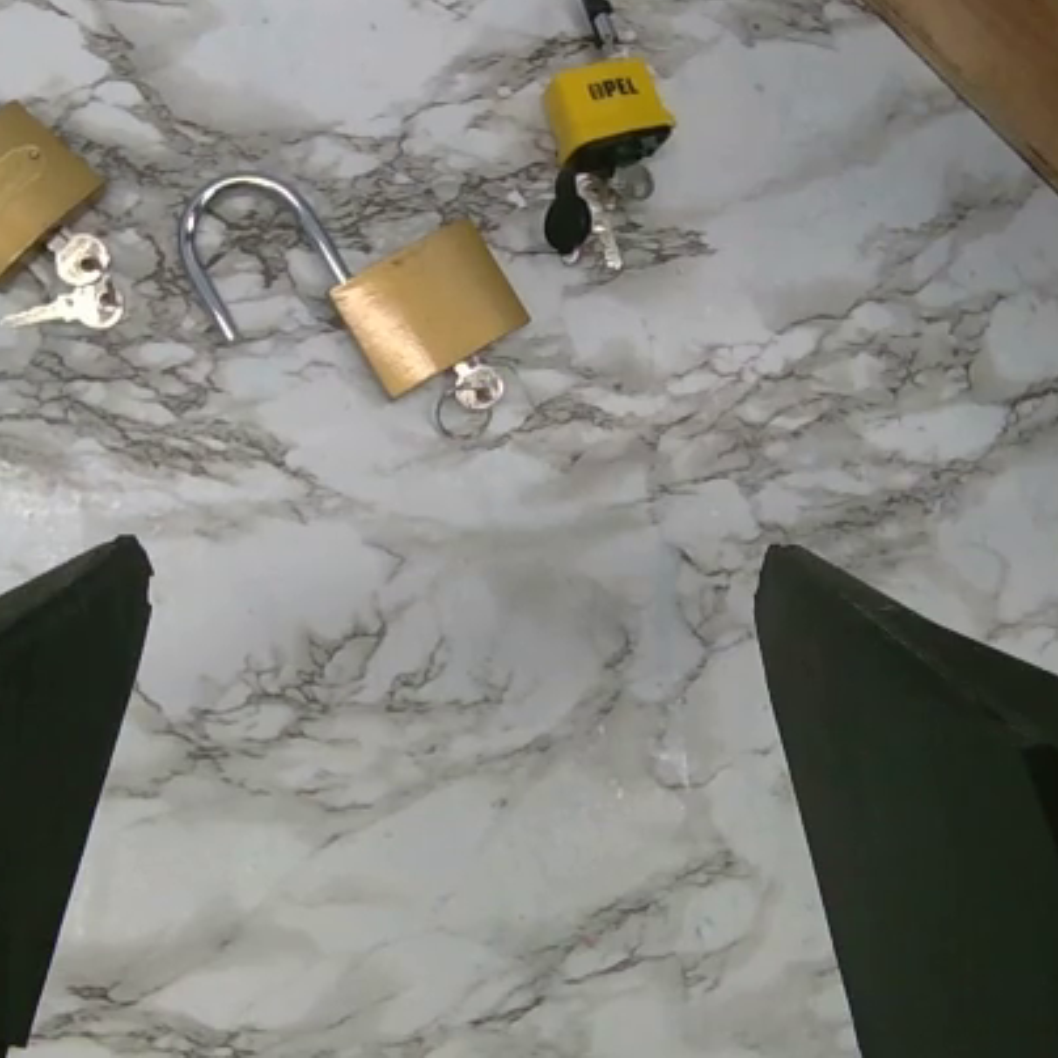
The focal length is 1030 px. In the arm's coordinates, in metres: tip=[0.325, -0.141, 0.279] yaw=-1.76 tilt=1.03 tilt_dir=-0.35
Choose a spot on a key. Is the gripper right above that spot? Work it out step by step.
Key: at (87, 305)
Spot straight below the gripper: (312, 576)
Offset right in the picture ≈ -0.087 m
Offset up in the picture ≈ 0.103 m
Picture right, in the arm's axes = (cos(yaw), sin(yaw)) = (cos(-1.76), sin(-1.76)) = (-0.188, -0.982)
Picture up, in the arm's axes = (-sin(yaw), cos(yaw)) = (0.982, -0.188)
Move = offset right × picture right + offset up × picture up = -0.087 × (-0.188, -0.982) + 0.103 × (0.982, -0.188) = (0.118, 0.066) m
New position = tip + move = (0.325, -0.141) + (0.118, 0.066) = (0.443, -0.075) m
Distance to move = √(0.118² + 0.066²) = 0.135 m
Lined up (within 0.02 m)? 0.135 ≥ 0.02, so no
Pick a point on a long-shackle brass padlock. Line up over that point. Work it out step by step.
Long-shackle brass padlock: at (6, 187)
Spot straight below the gripper: (312, 576)
Offset right in the picture ≈ -0.116 m
Offset up in the picture ≈ 0.141 m
Picture right, in the arm's axes = (cos(yaw), sin(yaw)) = (cos(-1.76), sin(-1.76)) = (-0.188, -0.982)
Picture up, in the arm's axes = (-sin(yaw), cos(yaw)) = (0.982, -0.188)
Move = offset right × picture right + offset up × picture up = -0.116 × (-0.188, -0.982) + 0.141 × (0.982, -0.188) = (0.160, 0.087) m
New position = tip + move = (0.325, -0.141) + (0.160, 0.087) = (0.485, -0.054) m
Distance to move = √(0.160² + 0.087²) = 0.182 m
Already lined up (within 0.02 m)? 0.182 ≥ 0.02, so no
